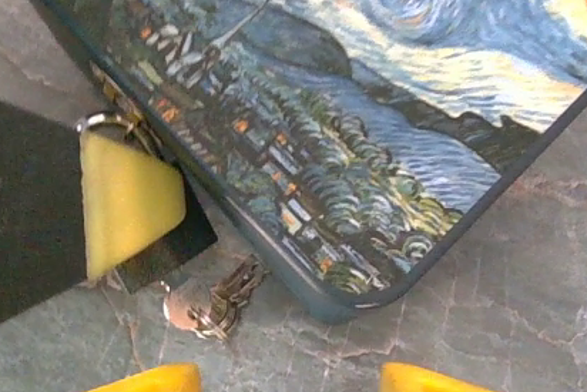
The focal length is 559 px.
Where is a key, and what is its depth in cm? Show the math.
Location: (202, 304)
Edges: (164, 314), (249, 295)
Apparent span = sqrt((249 - 164)**2 + (314 - 295)**2) = 87 px
Physical span ~ 3.1 cm
Depth = focal length * physical span / apparent span = 559 * 3.1 / 87 = 19.9 cm
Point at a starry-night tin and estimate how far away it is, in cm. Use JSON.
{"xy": [399, 57], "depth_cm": 13.7}
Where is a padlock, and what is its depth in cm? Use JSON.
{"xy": [176, 244], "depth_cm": 16.6}
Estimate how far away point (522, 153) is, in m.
0.129
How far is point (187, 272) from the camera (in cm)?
20.1
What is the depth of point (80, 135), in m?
0.133
